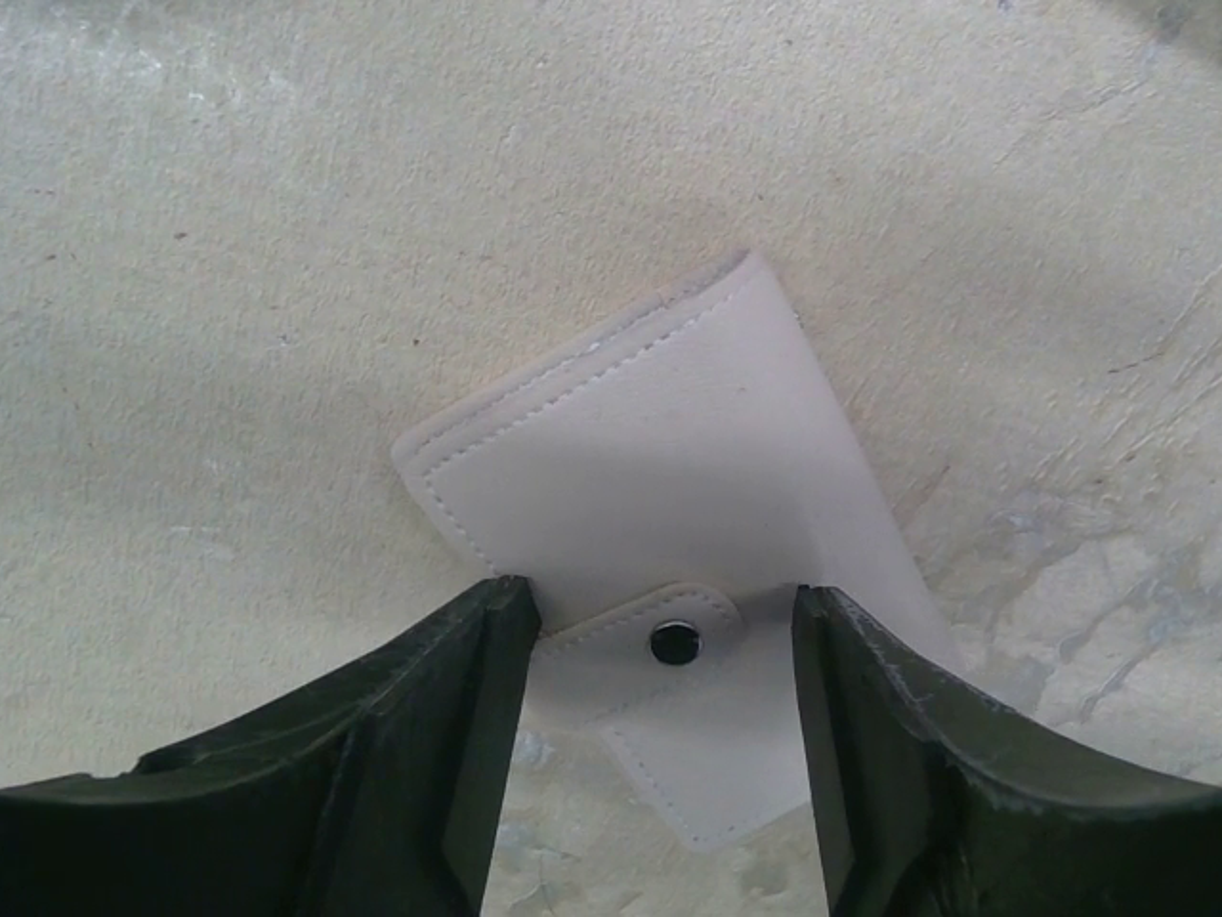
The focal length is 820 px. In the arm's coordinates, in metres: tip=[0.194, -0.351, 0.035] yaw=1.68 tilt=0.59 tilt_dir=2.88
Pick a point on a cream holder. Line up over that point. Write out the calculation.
Cream holder: pixel (646, 449)
Spot straight below the gripper: (653, 585)
Error right in the image ≈ -0.001 m
Error up in the image ≈ 0.027 m
Image right, in the arm's axes = (cos(yaw), sin(yaw)) = (cos(1.68), sin(1.68)) = (-0.109, 0.994)
Image up, in the arm's axes = (-sin(yaw), cos(yaw)) = (-0.994, -0.109)
Move = error right × image right + error up × image up = -0.001 × (-0.109, 0.994) + 0.027 × (-0.994, -0.109) = (-0.027, -0.004) m
Goal = tip + move = (0.194, -0.351) + (-0.027, -0.004) = (0.167, -0.355) m
Distance to move = √((-0.027)² + (-0.004)²) = 0.027 m
Already lined up (within 0.02 m)? 0.027 ≥ 0.02, so no
